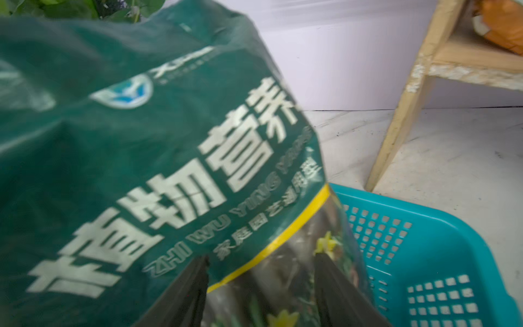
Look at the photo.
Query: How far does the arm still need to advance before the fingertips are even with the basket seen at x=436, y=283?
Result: 5.8 cm along the approach axis.
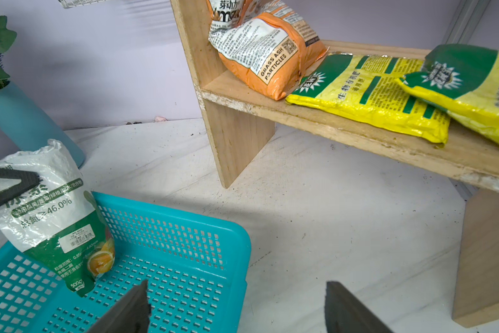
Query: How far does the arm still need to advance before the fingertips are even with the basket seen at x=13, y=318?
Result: 13.0 cm along the approach axis.
